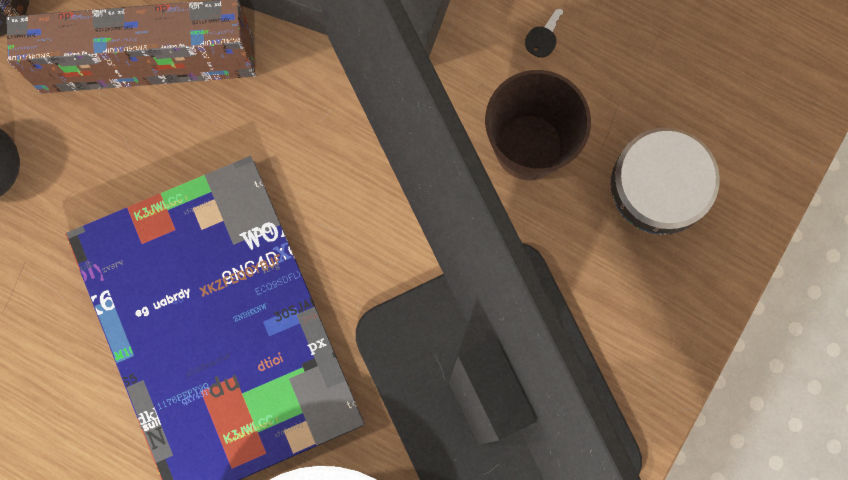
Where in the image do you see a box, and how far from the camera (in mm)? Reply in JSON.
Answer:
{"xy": [132, 46], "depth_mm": 967}

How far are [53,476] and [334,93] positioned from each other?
390 millimetres

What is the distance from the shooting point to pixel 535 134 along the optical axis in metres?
1.04

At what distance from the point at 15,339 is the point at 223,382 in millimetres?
180

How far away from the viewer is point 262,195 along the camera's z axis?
3.331 feet

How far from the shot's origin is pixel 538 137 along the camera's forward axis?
1.04 m

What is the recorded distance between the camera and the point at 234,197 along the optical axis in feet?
3.33

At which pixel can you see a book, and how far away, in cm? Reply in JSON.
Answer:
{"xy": [214, 328], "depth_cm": 99.6}

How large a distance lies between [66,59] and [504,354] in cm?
45.2

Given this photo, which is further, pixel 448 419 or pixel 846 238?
pixel 846 238

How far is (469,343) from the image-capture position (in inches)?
39.56

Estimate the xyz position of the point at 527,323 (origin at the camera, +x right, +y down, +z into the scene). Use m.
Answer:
(0.049, 0.039, 0.579)

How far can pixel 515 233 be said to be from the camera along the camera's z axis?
1.768 ft

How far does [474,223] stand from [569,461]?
6.23 inches

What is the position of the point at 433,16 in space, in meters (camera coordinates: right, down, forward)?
(0.008, -0.182, 1.004)

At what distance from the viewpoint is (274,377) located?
98.9cm

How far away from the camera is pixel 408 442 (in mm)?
991

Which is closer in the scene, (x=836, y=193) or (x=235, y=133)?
(x=235, y=133)
